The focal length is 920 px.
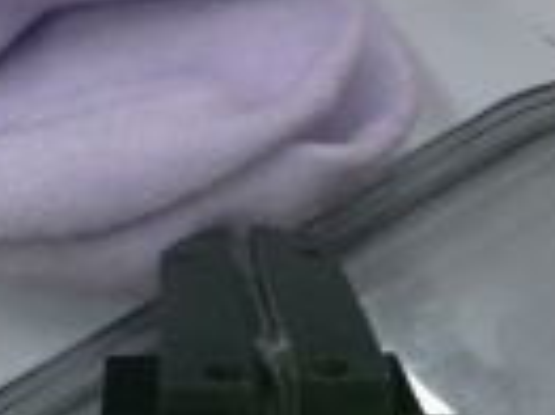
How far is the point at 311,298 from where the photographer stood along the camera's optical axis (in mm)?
83

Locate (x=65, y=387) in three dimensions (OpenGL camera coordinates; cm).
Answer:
(-2.7, -2.3, -11.4)

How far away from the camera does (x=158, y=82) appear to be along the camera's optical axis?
0.106 m

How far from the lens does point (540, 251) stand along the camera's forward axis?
0.410 ft

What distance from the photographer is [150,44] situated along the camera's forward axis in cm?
11.2

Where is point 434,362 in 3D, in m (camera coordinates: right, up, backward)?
(0.019, -0.019, -0.117)

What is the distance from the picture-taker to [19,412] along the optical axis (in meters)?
0.113

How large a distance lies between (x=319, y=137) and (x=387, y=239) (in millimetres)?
23

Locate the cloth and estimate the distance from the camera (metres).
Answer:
[112,61], 0.110 metres

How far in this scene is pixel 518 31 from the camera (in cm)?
14.5

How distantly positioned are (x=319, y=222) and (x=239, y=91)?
0.089 feet

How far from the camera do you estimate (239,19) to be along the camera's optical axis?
113 millimetres

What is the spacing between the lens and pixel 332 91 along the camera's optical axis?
10.4 cm
